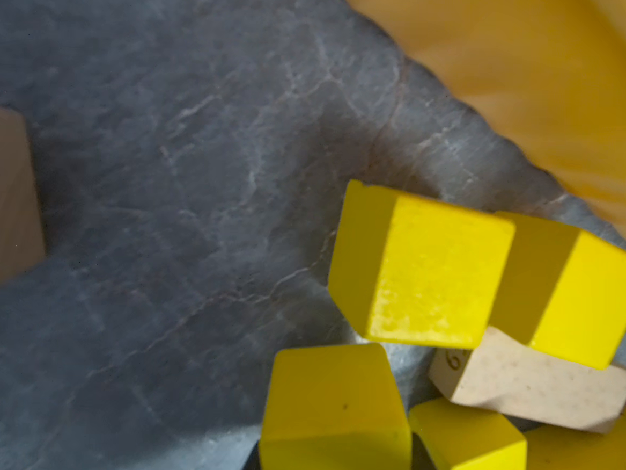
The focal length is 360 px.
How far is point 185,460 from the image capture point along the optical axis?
0.336ft

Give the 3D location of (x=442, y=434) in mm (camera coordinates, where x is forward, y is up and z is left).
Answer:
(104, -56, -39)

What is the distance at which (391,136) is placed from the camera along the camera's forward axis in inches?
3.85

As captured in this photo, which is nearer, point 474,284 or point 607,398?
point 474,284

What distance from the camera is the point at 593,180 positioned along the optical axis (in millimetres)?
84

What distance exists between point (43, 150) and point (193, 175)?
0.03 metres

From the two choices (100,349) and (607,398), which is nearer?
(100,349)

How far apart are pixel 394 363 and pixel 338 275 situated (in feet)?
0.13

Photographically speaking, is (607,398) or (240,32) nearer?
(240,32)

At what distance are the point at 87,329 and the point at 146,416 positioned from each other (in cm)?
2.7

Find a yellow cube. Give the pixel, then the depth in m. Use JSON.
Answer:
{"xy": [330, 410], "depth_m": 0.073}

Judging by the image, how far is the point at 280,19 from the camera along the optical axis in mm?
86

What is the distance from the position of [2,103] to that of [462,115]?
108 mm

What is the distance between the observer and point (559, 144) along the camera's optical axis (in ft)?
0.25

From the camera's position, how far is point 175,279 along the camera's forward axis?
0.301 ft

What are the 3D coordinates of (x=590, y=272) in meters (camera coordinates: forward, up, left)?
(0.085, -0.009, -0.068)

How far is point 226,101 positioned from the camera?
0.09 meters

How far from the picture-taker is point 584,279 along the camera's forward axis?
85 millimetres
